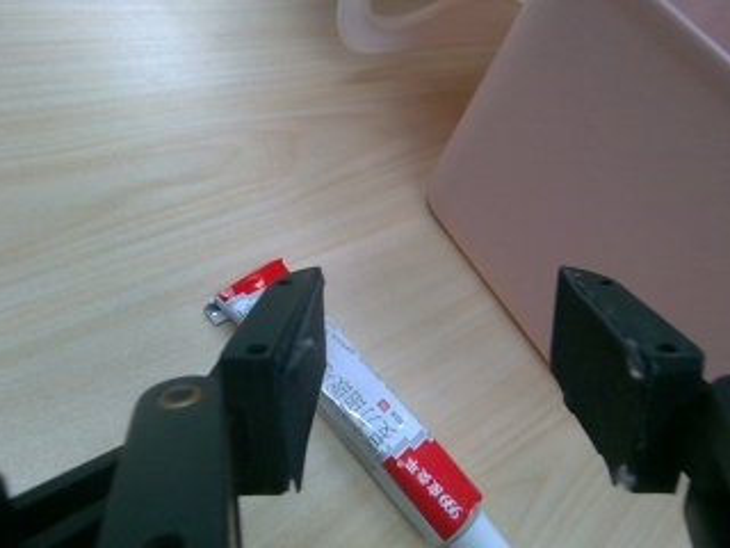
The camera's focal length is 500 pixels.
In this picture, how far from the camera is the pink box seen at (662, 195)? roughly 14.2 cm
